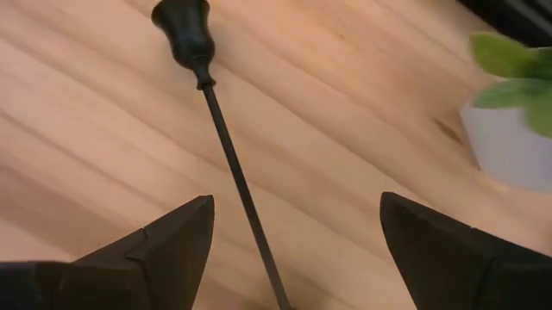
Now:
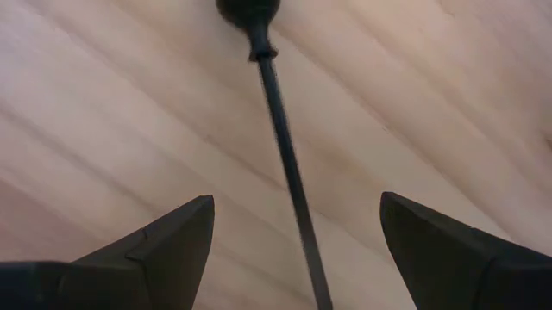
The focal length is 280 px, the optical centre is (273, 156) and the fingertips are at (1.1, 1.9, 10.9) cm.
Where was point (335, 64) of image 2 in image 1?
[266, 84]
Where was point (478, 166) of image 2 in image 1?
[395, 153]
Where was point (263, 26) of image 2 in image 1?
[204, 66]
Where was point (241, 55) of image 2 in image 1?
[195, 85]
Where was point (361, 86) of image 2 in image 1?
[290, 99]
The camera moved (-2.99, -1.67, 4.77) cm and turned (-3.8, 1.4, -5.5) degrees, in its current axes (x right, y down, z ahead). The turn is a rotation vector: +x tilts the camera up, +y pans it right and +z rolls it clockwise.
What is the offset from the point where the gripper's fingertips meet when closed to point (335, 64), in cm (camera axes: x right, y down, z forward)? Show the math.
Match in image 1: (266, 84)
Lens distortion: small
Corrected for the turn = (266, 84) rotated by (3.8, -1.4, 5.5) degrees = (267, 63)
Shift in x = 267 - 335 = -68 px
Pixels from centre = 267 - 273 = -6 px
Depth = (focal length * move right - pixels from centre * move ahead) / shift = (280 * (-2.99) - (-6) * 4.77) / (-68) = (-837.2 - (-28.62)) / (-68) = -808.58 / (-68) = 11.9 cm
Right of the camera = (x - centre x) * depth / focal length = (335 - 273) * 11.9 / 280 = 2.6 cm
Down from the camera = (y - centre y) * depth / focal length = (64 - 156) * 11.9 / 280 = -3.9 cm
Offset = (right, down, depth) - fingertips = (2.6, -3.9, 11.9) - (1.1, 1.9, 10.9) = (1.5, -5.8, 1.0) cm
If I closed now, would that point be between the fingertips? no
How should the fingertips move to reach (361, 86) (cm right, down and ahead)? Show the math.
Match in image 1: (290, 99)
Lens distortion: small
Corrected for the turn = (290, 99) rotated by (3.8, -1.4, 5.5) degrees = (290, 81)
Shift in x = 290 - 361 = -71 px
Pixels from centre = 290 - 273 = 17 px
Depth = (focal length * move right - pixels from centre * move ahead) / shift = (280 * (-2.99) - 17 * 4.77) / (-71) = (-837.2 - 81.09) / (-71) = -918.29 / (-71) = 12.9 cm
Right of the camera = (x - centre x) * depth / focal length = (361 - 273) * 12.9 / 280 = 4.1 cm
Down from the camera = (y - centre y) * depth / focal length = (86 - 156) * 12.9 / 280 = -3.2 cm
Offset = (right, down, depth) - fingertips = (4.1, -3.2, 12.9) - (1.1, 1.9, 10.9) = (3.0, -5.1, 2.0) cm
If I closed now, would that point be between the fingertips? no
